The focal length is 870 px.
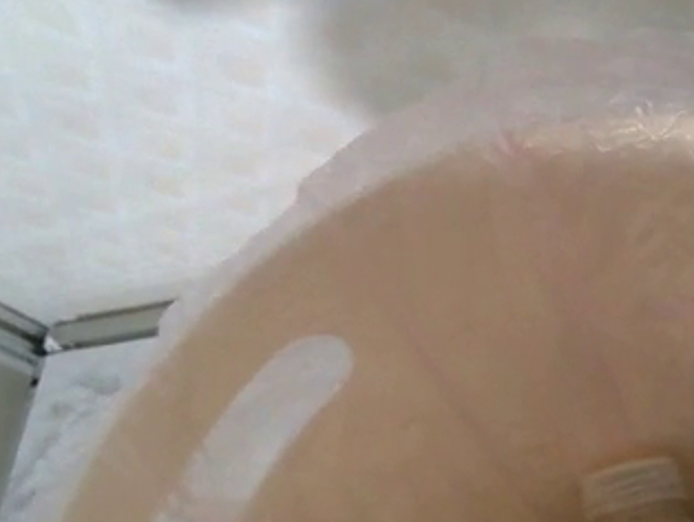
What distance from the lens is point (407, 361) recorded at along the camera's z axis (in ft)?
0.872

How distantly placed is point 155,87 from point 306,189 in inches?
12.06

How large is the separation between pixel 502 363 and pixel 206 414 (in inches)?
3.68

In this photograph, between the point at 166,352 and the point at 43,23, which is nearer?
the point at 166,352

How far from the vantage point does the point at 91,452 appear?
0.230 meters

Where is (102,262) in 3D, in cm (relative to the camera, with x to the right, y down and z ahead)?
(-18.9, 0.3, 72.1)

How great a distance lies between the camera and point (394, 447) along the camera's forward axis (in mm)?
287

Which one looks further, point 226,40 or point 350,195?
point 226,40

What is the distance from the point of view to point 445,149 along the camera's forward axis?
0.690 feet

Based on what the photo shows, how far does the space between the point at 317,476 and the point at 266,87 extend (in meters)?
0.275

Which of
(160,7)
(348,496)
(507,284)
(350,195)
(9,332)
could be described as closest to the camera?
(350,195)

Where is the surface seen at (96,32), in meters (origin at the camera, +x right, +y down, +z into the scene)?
(-0.126, -0.116, 0.480)

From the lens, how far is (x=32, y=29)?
488mm

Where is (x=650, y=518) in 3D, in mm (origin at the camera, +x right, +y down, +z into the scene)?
(115, 97, 311)

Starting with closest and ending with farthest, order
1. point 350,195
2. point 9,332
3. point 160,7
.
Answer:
point 350,195
point 160,7
point 9,332

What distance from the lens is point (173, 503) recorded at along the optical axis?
24.5 centimetres

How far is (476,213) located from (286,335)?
63 mm

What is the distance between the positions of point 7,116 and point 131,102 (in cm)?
8.6

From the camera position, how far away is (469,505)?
323 mm

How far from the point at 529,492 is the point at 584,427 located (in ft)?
0.133

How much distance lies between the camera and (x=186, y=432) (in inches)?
9.56

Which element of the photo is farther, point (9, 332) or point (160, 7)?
point (9, 332)

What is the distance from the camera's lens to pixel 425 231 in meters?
0.229
